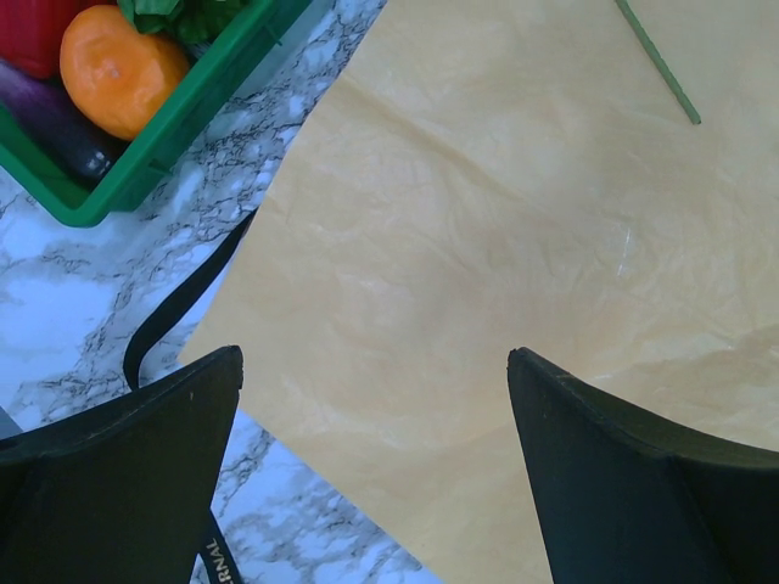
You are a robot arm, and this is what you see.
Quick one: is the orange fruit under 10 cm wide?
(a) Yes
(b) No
a
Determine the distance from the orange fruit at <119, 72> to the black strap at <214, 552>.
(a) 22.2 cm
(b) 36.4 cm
b
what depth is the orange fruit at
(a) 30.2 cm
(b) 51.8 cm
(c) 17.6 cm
a
